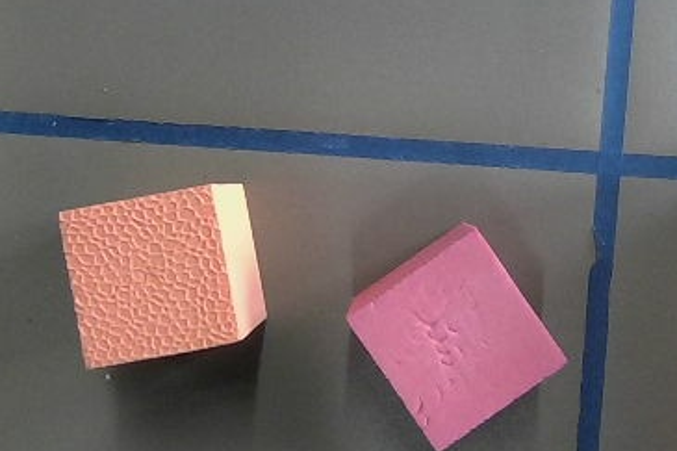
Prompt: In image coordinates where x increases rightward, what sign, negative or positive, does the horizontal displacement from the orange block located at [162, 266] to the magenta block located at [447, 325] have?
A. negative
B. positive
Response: B

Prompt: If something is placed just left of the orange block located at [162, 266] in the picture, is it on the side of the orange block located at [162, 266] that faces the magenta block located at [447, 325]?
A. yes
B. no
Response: B

